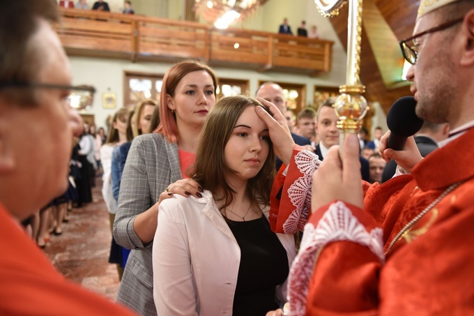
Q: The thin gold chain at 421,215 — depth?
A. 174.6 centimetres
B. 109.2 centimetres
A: B
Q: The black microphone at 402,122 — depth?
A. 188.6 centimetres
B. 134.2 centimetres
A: B
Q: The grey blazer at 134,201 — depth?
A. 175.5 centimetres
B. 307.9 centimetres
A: A
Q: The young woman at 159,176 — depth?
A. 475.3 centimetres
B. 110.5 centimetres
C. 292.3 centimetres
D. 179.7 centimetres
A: D
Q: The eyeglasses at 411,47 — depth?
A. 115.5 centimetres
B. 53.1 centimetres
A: A
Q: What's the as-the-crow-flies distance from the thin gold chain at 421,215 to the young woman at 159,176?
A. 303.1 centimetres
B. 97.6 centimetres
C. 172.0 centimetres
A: B
